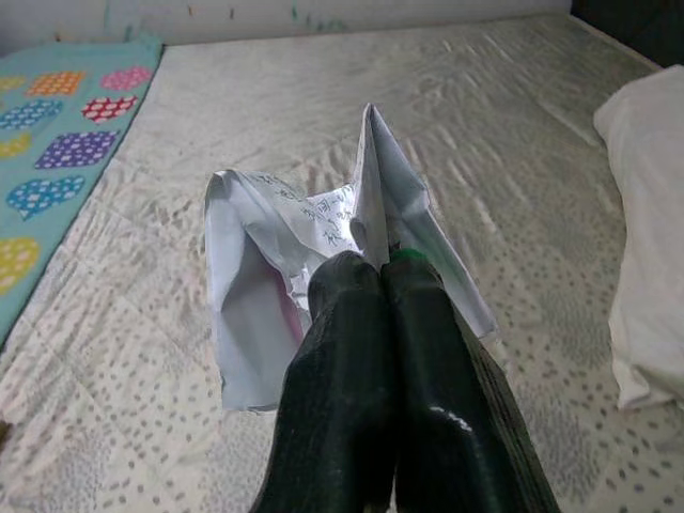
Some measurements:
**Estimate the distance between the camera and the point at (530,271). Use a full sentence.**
The estimated depth of the point at (530,271) from the camera is 57.5 cm.

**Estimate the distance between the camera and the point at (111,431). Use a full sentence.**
The estimated depth of the point at (111,431) from the camera is 44.5 cm.

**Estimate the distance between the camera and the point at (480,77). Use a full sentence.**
The estimated depth of the point at (480,77) from the camera is 103.6 cm.

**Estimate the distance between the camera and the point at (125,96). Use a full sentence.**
The estimated depth of the point at (125,96) from the camera is 102.9 cm.

